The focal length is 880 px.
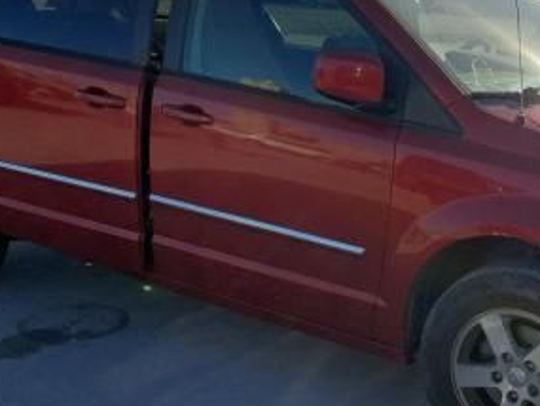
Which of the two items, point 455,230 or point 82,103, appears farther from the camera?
point 82,103

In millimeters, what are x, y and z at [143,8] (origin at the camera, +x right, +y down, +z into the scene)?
(-537, -831, 3817)

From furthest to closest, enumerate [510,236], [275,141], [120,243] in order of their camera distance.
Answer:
[120,243]
[275,141]
[510,236]

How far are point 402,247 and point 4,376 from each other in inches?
71.6

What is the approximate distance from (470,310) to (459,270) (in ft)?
0.71

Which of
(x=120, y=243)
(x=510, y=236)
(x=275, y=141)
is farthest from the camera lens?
(x=120, y=243)

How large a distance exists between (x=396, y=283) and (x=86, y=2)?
1.97 metres

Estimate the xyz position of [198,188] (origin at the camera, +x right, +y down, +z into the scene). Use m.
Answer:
(-0.29, -0.06, 3.66)

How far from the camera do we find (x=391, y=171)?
3.10 meters

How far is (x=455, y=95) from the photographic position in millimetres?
3041

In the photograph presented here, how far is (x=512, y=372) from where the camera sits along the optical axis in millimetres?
2961

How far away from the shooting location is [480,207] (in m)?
2.91

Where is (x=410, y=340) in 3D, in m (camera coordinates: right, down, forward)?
(0.53, 0.51, 3.26)

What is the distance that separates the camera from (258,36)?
358 centimetres

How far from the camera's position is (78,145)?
404cm

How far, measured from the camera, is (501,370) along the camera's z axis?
9.79ft

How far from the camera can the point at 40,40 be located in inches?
166

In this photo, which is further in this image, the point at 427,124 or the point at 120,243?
the point at 120,243

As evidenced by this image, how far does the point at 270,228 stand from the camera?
3.47 meters

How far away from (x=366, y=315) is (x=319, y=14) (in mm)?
1186

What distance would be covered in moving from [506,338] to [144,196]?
5.56 feet

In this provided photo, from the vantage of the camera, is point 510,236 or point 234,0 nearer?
point 510,236

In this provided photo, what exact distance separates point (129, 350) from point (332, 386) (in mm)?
965
